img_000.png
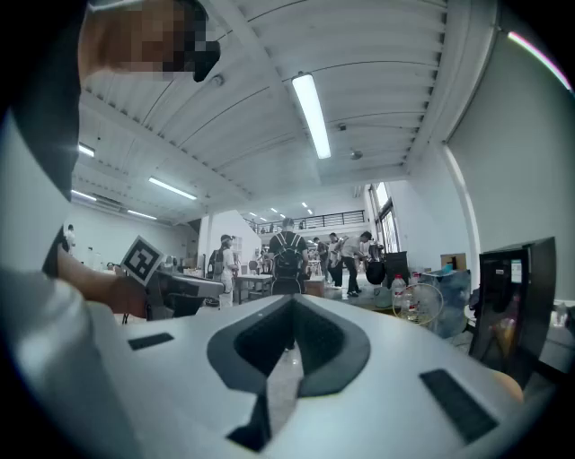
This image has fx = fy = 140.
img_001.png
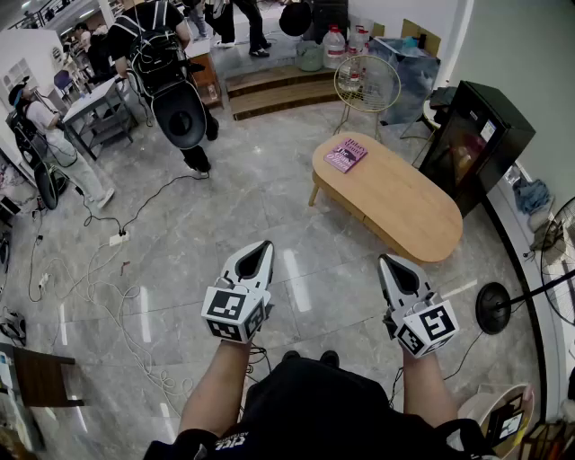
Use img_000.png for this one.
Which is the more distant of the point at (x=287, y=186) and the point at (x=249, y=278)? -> The point at (x=287, y=186)
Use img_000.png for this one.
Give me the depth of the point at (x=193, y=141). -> 5.5 ft
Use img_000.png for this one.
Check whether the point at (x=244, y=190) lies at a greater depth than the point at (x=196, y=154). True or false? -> True
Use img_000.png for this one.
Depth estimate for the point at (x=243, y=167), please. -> 8.1 ft
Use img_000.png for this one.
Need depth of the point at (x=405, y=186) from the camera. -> 8.5 ft
